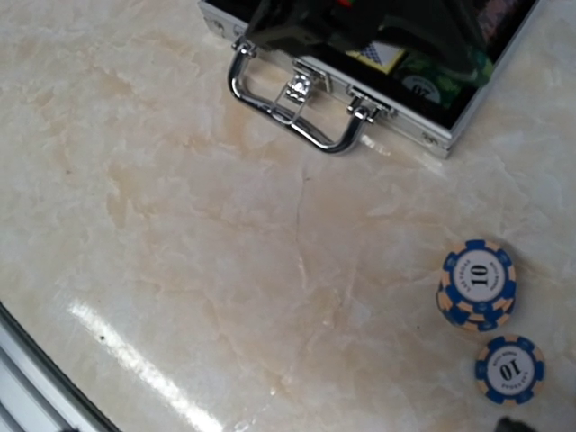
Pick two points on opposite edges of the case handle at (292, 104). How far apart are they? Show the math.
Real size ≈ 3.6 cm
Endpoints: (281, 126), (307, 76)
Size in pixels = √((307 - 281)² + (126 - 76)²) = 56 px
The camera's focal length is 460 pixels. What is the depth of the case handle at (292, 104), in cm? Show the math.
Depth = focal length · real size / size in pixels = 460 · 3.6 / 56 = 29.6 cm
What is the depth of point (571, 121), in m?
0.276
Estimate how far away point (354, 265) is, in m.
0.272
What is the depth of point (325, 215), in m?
0.284
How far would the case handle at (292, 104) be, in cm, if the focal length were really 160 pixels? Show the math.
Depth = focal length · real size / size in pixels = 160 · 3.6 / 56 = 10.3 cm
